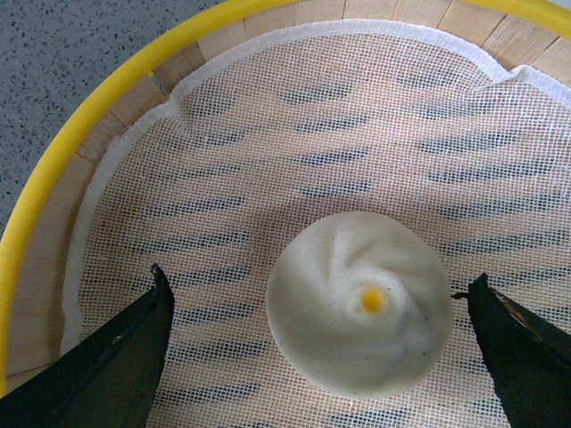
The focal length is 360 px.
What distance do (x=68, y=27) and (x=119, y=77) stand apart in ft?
0.398

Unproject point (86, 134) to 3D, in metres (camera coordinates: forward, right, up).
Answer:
(0.105, -0.059, 0.025)

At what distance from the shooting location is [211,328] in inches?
4.86

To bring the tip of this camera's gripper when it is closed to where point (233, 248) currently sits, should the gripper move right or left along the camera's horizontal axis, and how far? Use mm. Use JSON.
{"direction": "left", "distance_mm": 28}

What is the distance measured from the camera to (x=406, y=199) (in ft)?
0.432

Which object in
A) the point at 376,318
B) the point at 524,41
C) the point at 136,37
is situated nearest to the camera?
the point at 376,318

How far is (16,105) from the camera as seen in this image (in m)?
0.180

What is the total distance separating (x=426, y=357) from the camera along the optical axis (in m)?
0.092

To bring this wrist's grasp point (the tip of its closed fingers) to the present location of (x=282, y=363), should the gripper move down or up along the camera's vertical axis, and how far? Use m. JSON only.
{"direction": "down", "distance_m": 0.028}

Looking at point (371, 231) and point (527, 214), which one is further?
point (527, 214)

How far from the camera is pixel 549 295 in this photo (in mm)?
123

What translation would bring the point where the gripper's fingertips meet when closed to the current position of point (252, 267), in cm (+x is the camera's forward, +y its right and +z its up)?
(2.6, -2.1, 0.4)

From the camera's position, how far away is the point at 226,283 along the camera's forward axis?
0.127 meters

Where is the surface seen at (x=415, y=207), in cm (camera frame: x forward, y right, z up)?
(13.1, 4.8, 0.4)

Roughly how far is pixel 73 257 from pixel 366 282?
92mm

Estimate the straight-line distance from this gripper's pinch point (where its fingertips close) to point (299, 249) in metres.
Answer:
0.014

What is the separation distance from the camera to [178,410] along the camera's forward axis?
0.393 feet

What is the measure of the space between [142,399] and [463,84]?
14.4cm

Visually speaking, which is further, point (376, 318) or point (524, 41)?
point (524, 41)

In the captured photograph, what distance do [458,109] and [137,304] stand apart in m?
0.129

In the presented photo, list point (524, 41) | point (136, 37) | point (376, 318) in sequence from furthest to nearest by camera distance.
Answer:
point (136, 37) > point (524, 41) > point (376, 318)

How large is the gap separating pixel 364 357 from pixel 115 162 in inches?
3.87

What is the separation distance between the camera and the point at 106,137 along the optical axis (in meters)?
0.112

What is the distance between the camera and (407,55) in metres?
0.130

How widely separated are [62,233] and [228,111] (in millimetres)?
70

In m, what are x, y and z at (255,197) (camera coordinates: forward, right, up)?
(0.133, -0.011, 0.008)

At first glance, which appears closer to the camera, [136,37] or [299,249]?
[299,249]
